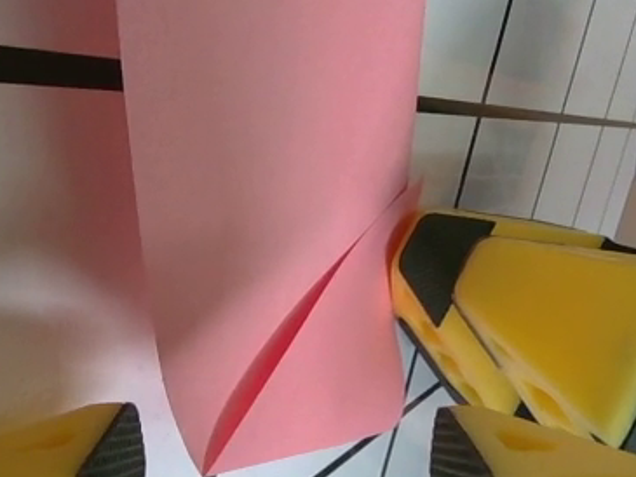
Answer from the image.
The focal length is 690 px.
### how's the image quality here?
The image is a bit soft and low-res, but bright enough to make out the main shapes.

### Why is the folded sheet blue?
It isn't blue, the folded sheet is pink.

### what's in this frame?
A pink sheet, folded over at its lower corner, hangs above a light tiled surface with dark lines, with yellow and black objects at the right and bottom edges.

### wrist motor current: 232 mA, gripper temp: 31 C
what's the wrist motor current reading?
The wrist motor current is 232 mA.

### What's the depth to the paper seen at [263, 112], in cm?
Around 11.0 cm

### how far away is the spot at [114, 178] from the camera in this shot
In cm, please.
Around 9.0 cm

